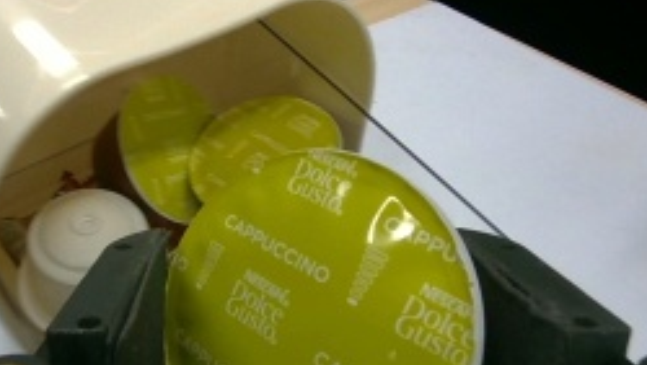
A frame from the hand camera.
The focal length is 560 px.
How far away does pixel column 640, row 182 sit from the point where this was shot in inches? Round it. Return JSON.
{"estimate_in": 17}
how much deeper in the frame is pixel column 604, row 213 than the round yellow-green foil-topped coffee capsule at column 317, row 319
In inches, please. Round it. Return JSON.
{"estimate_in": 13}
What's the distance from my viewpoint to the cream oval plastic canister at column 37, row 63 in inches? Round it. Return JSON.
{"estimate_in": 4}
